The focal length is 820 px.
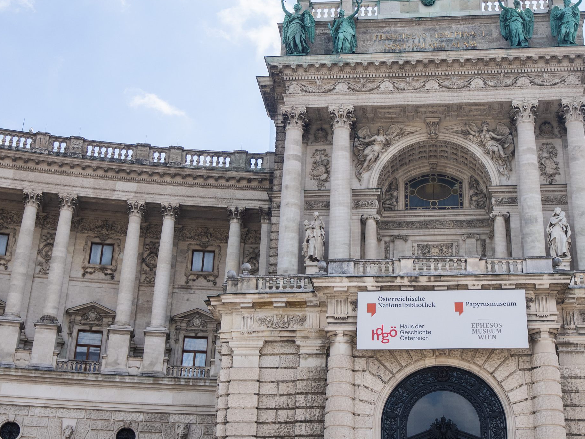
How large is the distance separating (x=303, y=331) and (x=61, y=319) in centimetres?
1805

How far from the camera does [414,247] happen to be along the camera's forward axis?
3794 cm

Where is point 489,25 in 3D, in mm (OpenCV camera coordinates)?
(9567, -9410, 40043)

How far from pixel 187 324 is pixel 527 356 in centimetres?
2086

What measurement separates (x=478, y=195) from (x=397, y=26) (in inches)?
366

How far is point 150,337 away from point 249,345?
13.0 m

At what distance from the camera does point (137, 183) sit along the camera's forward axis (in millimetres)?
44931

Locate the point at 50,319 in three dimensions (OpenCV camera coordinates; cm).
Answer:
(-1159, 484, 4085)

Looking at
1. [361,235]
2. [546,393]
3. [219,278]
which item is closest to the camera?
[546,393]

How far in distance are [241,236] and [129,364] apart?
9.16 m

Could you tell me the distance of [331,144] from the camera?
127 ft

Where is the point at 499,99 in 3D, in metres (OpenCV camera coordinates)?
(9.46, -5.50, 37.34)

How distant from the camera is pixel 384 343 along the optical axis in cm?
2755

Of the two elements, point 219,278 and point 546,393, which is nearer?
point 546,393

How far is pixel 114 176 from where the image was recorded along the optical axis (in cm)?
4495

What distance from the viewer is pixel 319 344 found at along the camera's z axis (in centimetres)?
2888

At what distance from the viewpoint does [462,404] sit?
2771cm

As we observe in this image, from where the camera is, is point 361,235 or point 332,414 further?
point 361,235

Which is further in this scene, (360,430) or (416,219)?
(416,219)

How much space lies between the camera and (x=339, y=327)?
2824 cm

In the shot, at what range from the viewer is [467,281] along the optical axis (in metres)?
27.8

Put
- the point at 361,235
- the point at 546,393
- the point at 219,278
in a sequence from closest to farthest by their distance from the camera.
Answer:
the point at 546,393 < the point at 361,235 < the point at 219,278

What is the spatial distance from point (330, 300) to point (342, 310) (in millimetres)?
557
